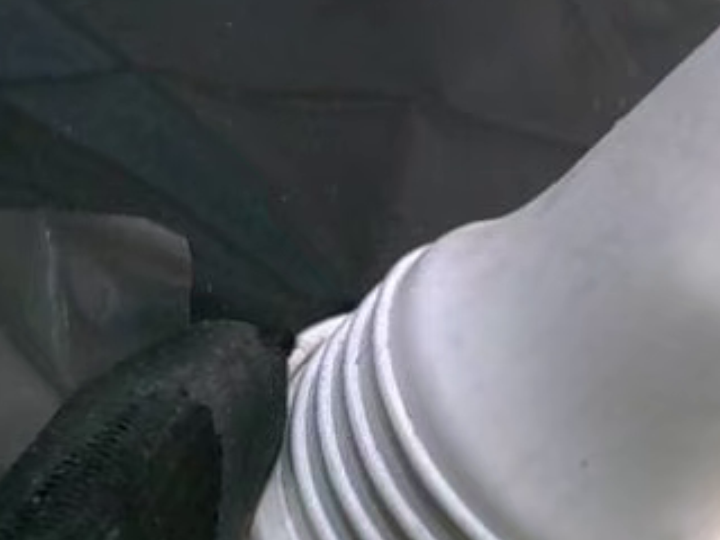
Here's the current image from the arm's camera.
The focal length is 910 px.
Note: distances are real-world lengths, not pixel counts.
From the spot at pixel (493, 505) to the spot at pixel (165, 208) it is twelve centimetres.
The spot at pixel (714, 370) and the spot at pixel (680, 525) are two centimetres apart.
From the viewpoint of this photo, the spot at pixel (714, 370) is seven centimetres away.
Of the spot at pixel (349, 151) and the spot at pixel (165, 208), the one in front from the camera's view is the spot at pixel (165, 208).
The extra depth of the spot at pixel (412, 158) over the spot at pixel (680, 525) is seventeen centimetres.
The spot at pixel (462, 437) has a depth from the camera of eight centimetres.
